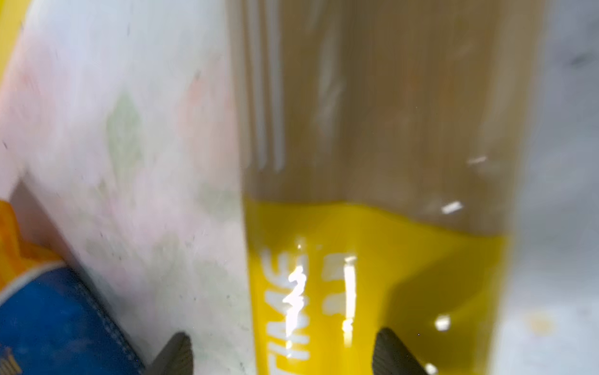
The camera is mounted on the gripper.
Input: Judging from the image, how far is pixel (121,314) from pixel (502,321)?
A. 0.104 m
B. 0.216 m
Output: B
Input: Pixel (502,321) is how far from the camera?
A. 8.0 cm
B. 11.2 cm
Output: B
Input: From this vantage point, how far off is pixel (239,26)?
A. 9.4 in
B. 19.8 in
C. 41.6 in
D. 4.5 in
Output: D
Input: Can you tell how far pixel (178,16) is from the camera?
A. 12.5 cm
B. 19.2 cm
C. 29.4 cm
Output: A
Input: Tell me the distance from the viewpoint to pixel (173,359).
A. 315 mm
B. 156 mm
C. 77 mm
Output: C
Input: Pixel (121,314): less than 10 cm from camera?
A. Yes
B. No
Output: B
